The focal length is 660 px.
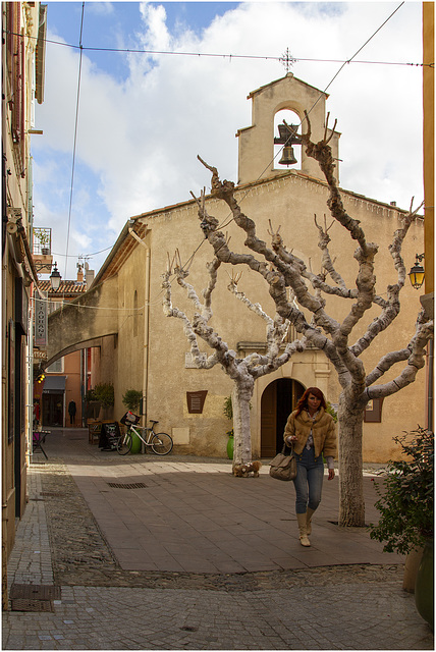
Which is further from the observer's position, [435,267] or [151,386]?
[151,386]

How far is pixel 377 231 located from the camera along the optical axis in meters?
21.6

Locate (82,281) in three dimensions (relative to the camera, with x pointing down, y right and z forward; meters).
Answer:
(-3.26, -10.00, 48.66)

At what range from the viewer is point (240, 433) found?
1499cm

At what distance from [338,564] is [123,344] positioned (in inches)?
727

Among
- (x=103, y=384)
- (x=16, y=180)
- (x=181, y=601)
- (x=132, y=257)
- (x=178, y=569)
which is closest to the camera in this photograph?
(x=181, y=601)

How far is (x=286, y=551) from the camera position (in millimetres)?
7109

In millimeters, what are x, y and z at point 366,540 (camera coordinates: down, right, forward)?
(2509, 1734, 7742)

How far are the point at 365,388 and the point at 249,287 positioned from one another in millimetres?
11928

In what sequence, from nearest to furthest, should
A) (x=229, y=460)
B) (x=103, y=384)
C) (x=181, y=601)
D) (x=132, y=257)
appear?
(x=181, y=601)
(x=229, y=460)
(x=132, y=257)
(x=103, y=384)

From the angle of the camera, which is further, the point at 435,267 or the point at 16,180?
the point at 16,180

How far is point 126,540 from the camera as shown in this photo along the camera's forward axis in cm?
759

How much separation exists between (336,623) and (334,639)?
285mm

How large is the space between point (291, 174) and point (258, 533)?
585 inches

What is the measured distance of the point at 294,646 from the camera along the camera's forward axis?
14.4 ft

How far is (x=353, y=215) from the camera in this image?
21.6 m

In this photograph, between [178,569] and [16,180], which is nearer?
[178,569]

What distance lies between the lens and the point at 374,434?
20.5 metres

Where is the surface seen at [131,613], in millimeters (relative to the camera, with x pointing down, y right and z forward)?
(2105, -630, 4840)

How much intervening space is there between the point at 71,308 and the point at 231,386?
7257mm

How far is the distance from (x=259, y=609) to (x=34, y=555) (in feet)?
7.93

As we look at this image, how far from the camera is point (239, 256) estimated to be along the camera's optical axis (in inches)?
334

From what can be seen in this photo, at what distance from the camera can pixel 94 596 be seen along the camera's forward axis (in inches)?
205
